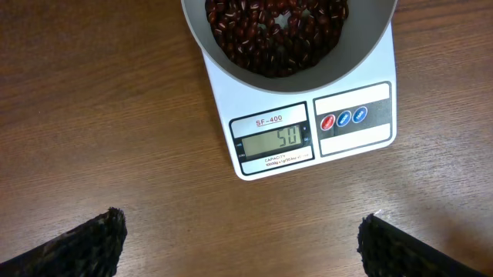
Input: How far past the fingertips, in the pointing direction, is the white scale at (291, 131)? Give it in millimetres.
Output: 130
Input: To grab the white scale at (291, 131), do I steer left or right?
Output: right
